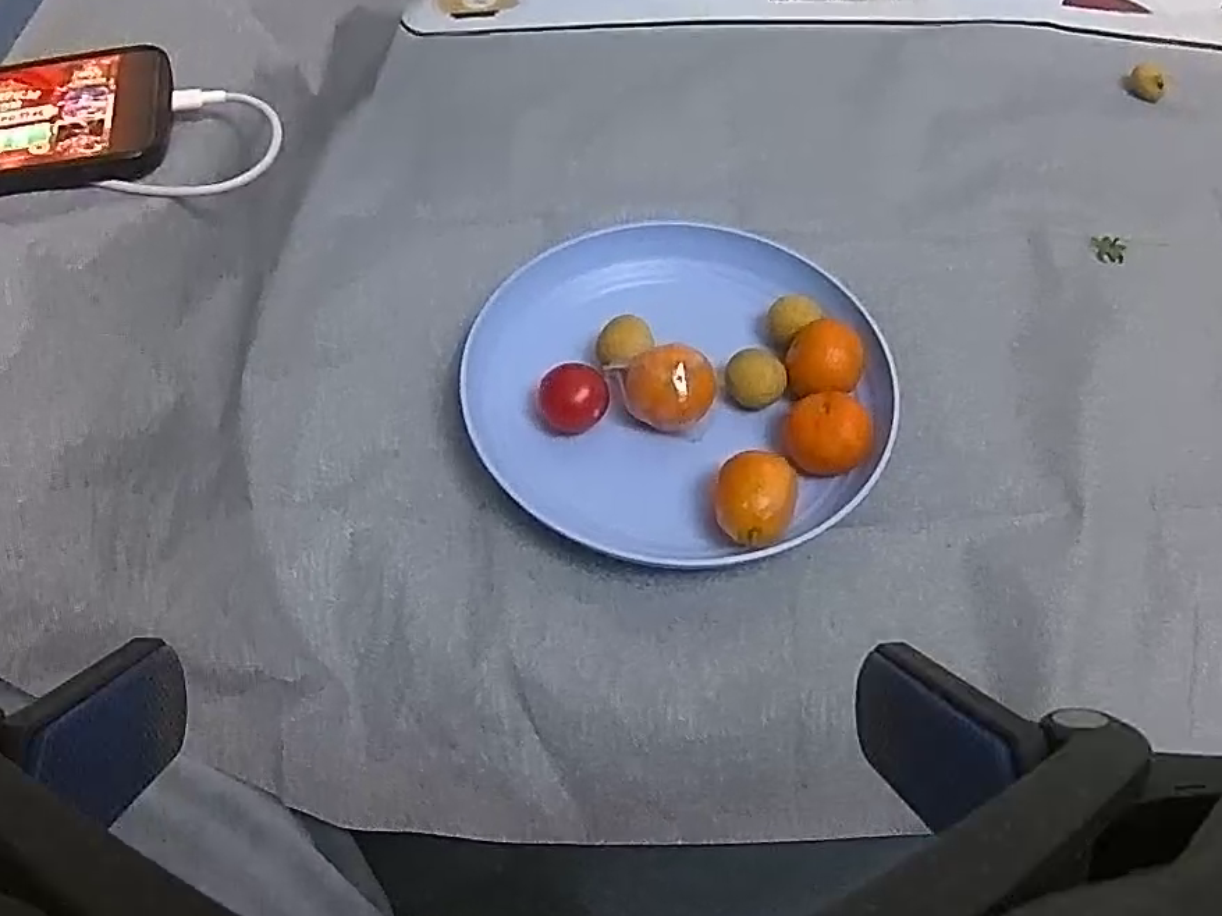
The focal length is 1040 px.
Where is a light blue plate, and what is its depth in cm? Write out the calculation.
Pixel: (622, 490)
Edge pixels: (461, 395), (897, 395)
Apparent size = 897 - 461 = 436 px
Real size ~ 19.8 cm
Distance from the camera = focal length * real size / apparent size = 1040 * 19.8 / 436 = 47.2 cm
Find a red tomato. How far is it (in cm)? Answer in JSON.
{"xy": [575, 396], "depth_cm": 45.6}
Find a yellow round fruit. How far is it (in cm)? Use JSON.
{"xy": [753, 370], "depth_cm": 46.3}
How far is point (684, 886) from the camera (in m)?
0.364
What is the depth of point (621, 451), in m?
0.460
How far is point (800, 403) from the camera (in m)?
0.445
